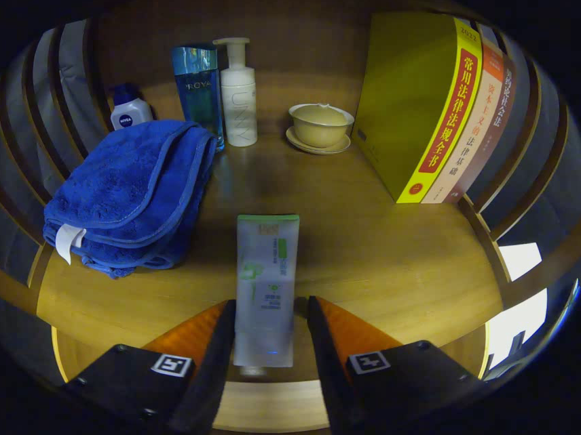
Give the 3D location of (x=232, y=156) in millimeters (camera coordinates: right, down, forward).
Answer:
(-85, -104, 303)

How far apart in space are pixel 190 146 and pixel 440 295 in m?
0.313

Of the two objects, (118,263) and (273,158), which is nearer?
(118,263)

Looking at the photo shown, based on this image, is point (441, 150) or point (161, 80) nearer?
point (441, 150)

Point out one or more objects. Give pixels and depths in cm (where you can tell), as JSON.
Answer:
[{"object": "saucer", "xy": [318, 150], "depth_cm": 29.8}, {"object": "small white bottle", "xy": [129, 111], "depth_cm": 22.2}, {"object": "wooden countertop", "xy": [389, 269], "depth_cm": 19.3}, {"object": "blue bottle", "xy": [199, 90], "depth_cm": 20.9}, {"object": "folded blue towel", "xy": [130, 194], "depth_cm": 15.1}, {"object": "green band", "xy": [269, 218]}]

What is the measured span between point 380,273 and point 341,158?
0.658 feet

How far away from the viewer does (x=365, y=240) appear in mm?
217

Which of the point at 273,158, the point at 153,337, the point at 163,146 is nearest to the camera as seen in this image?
the point at 153,337

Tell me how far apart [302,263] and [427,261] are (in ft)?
0.452

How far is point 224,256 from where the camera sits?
19.8 cm

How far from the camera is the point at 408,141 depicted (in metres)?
0.195

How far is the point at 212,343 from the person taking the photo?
8.4 centimetres

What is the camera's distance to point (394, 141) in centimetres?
22.1

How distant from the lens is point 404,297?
172mm

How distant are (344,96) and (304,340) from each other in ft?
1.152

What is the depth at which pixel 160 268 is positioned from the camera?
0.555ft

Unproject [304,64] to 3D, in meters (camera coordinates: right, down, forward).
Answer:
(0.025, -0.240, 0.227)

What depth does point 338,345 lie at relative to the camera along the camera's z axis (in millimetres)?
84
